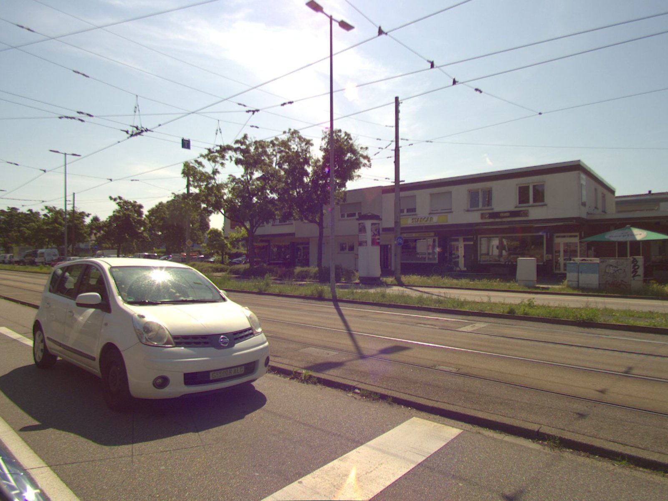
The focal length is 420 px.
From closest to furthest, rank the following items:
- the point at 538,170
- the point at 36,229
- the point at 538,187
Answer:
the point at 538,170 < the point at 538,187 < the point at 36,229

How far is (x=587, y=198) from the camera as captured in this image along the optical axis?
1035 inches

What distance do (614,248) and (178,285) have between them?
28.2 metres

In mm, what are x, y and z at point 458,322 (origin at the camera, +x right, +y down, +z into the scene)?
(2899, 1634, 9774)

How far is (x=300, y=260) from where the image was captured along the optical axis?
41.6 meters

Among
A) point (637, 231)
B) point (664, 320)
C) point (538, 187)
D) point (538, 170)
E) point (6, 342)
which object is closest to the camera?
point (6, 342)

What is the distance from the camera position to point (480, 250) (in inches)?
1201

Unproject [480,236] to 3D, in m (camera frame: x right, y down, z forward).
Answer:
(10.66, -1.00, 30.55)

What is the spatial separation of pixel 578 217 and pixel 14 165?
29.8 m

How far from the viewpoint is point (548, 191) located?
25711 millimetres

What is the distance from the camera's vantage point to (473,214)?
28814mm

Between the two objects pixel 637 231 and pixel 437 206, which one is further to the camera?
pixel 437 206

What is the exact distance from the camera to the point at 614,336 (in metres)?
8.13

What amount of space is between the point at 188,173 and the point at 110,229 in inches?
1083

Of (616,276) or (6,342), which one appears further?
(616,276)

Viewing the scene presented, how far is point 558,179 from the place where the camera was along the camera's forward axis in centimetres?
2537

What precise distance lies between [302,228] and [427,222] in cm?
1313

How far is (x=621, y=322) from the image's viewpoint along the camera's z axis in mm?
8915

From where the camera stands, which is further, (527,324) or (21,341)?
(527,324)

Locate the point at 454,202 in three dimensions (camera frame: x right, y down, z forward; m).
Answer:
(8.54, -3.30, 29.69)

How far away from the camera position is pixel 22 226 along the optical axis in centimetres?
7595

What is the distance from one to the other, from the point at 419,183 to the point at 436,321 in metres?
22.9

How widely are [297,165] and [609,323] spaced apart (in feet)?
72.0
